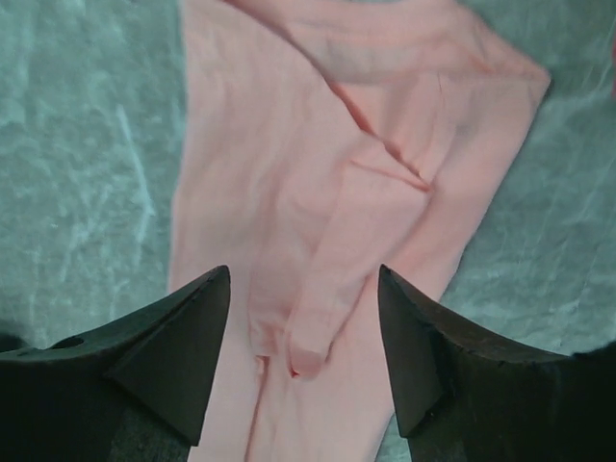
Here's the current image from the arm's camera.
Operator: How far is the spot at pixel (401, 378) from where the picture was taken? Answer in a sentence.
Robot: Looking through the camera, the spot at pixel (401, 378) is about 10.7cm away.
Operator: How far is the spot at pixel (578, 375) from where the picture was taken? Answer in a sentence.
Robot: Looking through the camera, the spot at pixel (578, 375) is about 3.9cm away.
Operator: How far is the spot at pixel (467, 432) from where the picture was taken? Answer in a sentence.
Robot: Looking through the camera, the spot at pixel (467, 432) is about 6.4cm away.
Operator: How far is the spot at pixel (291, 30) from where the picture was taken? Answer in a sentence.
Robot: Looking through the camera, the spot at pixel (291, 30) is about 26.1cm away.
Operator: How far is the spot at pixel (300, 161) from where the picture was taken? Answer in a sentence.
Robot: Looking through the camera, the spot at pixel (300, 161) is about 28.4cm away.
